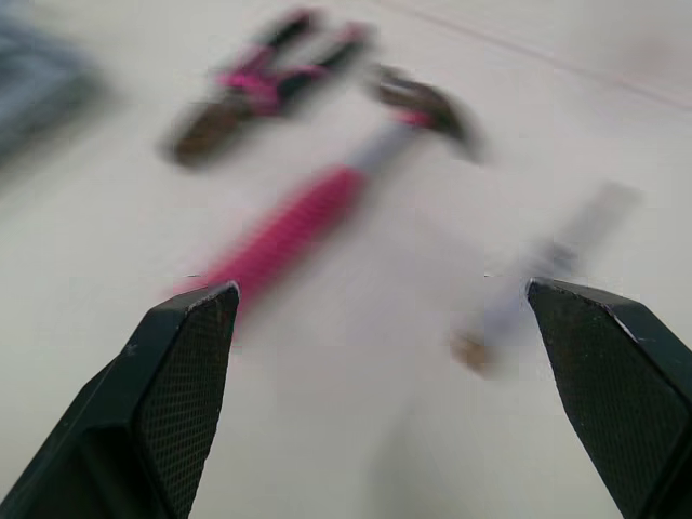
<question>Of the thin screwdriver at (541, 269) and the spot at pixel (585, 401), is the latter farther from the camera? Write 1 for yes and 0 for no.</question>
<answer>0</answer>
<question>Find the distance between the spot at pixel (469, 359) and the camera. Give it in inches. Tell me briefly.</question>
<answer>From the lens, the spot at pixel (469, 359) is about 6.1 in away.</answer>
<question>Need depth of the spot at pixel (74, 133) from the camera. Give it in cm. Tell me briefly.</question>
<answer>Looking through the camera, the spot at pixel (74, 133) is about 22.3 cm away.</answer>
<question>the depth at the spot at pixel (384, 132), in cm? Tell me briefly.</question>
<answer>The spot at pixel (384, 132) lies at roughly 23.4 cm from the camera.</answer>
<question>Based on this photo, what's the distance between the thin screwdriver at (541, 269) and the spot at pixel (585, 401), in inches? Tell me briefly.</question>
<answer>Straight-line distance, the thin screwdriver at (541, 269) to the spot at pixel (585, 401): 4.6 in.</answer>
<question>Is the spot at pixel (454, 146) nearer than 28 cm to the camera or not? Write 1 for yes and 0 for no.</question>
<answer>1</answer>
